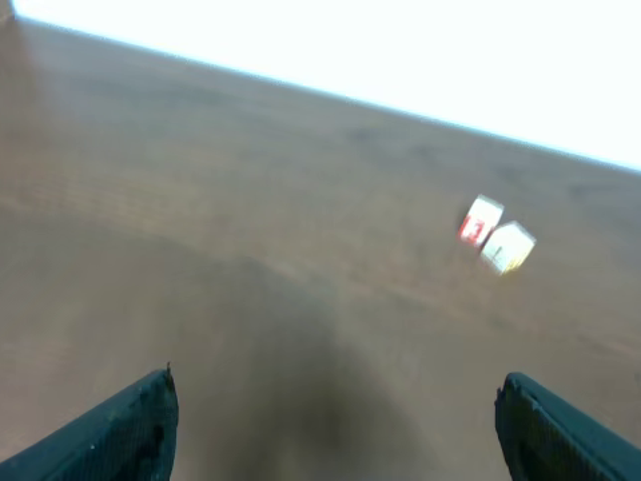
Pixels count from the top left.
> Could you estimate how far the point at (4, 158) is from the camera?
42.8 cm
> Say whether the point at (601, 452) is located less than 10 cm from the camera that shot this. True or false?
true
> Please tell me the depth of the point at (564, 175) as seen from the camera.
56.1 cm
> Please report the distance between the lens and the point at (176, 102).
54.8 cm
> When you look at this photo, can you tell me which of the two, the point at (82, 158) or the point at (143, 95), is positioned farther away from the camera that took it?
the point at (143, 95)
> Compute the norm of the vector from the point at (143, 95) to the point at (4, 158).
17.7 cm
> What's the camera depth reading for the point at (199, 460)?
26.1 cm
